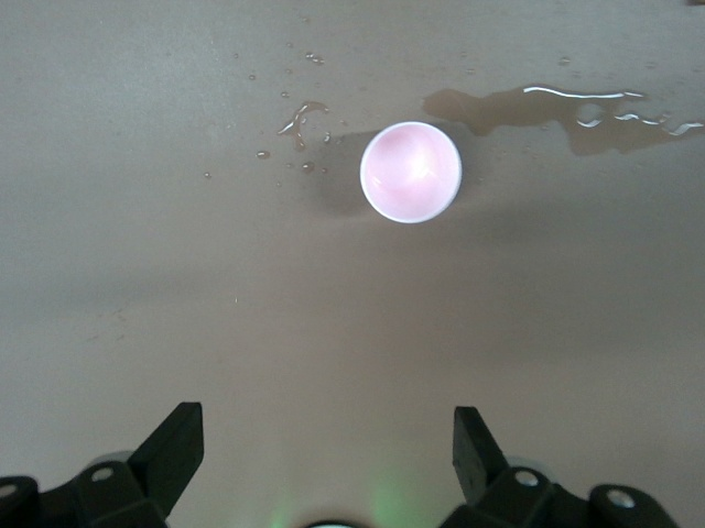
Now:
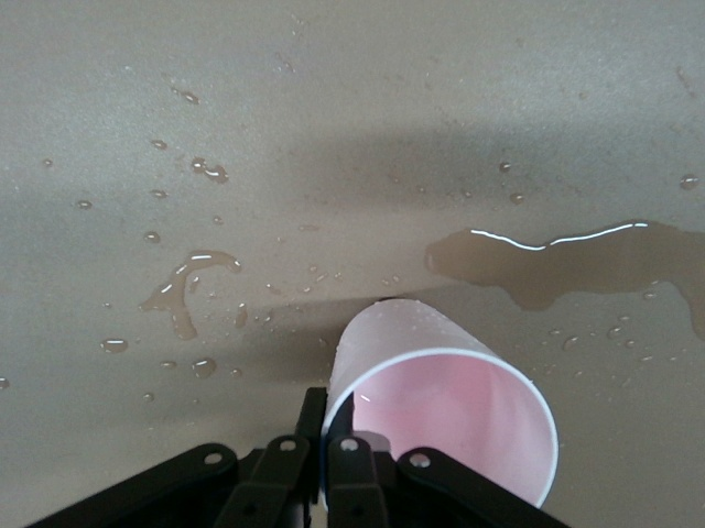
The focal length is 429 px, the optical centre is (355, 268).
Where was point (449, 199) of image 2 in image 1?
[436, 72]
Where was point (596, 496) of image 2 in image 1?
[519, 252]
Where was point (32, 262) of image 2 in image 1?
[226, 107]
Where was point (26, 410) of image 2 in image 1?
[218, 190]
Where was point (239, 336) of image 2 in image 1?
[326, 148]
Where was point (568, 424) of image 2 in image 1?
[503, 205]
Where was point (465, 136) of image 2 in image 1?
[443, 37]
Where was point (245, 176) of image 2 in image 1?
[332, 60]
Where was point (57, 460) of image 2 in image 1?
[232, 219]
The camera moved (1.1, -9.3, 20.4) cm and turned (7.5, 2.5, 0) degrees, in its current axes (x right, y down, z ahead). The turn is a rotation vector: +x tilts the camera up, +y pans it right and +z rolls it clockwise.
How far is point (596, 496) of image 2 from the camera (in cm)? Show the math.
Match in image 1: (519, 252)
Lens distortion: small
Corrected for the turn = (519, 252) rotated by (-7.5, -2.5, 0) degrees = (498, 308)
Shift in y = 308 - 496 = -188 px
Pixels from centre = 308 - 268 = 40 px
Depth = (focal length · move down - pixels from centre · move ahead) / shift = (429 · (-9.3) - 40 · 20.4) / (-188) = (-3989.7 - 816) / (-188) = -4805.7 / (-188) = 25.6 cm
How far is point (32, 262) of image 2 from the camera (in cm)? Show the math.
Match in image 1: (226, 107)
Lens distortion: small
Corrected for the turn = (226, 107) rotated by (-7.5, -2.5, 0) degrees = (211, 167)
Shift in x = 211 - 32 = 179 px
Pixels from centre = 211 - 355 = -144 px
Depth = (focal length · move right - pixels from centre · move ahead) / shift = (429 · 1.1 - (-144) · 20.4) / 179 = (471.9 - (-2937.6)) / 179 = 3409.5 / 179 = 19.0 cm
